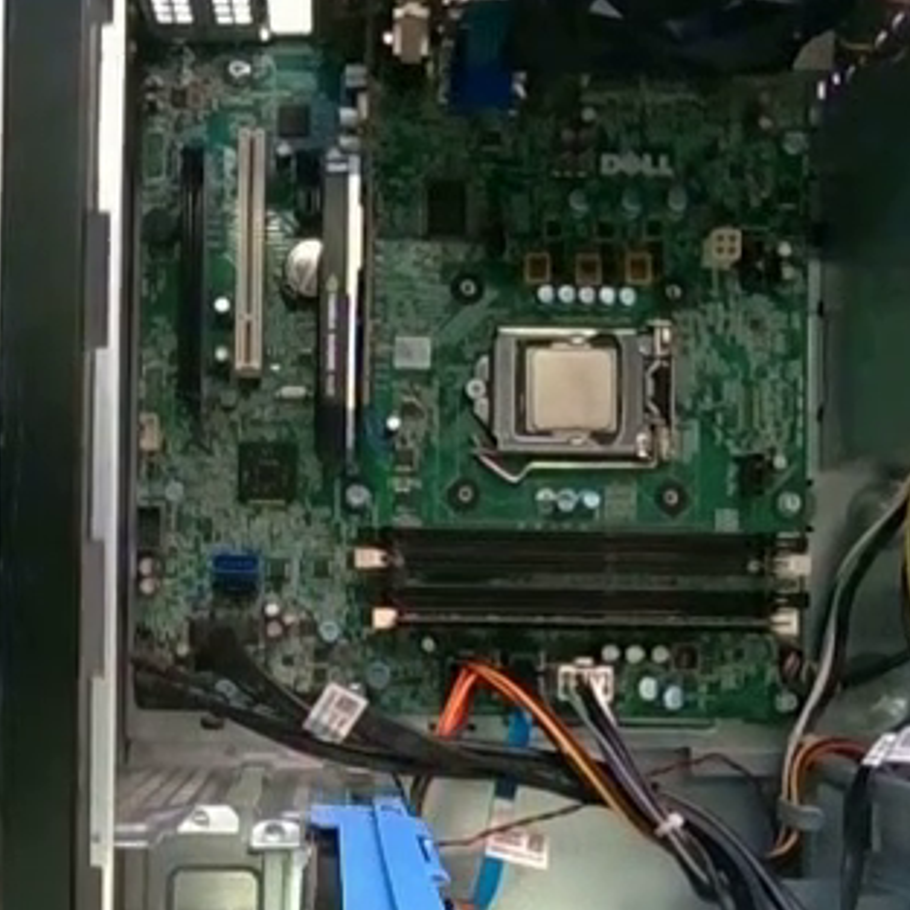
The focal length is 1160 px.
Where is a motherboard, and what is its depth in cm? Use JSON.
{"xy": [475, 335], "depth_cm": 41.6}
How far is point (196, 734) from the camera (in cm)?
42.3
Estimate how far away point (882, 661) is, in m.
0.424
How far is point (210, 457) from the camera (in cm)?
41.5
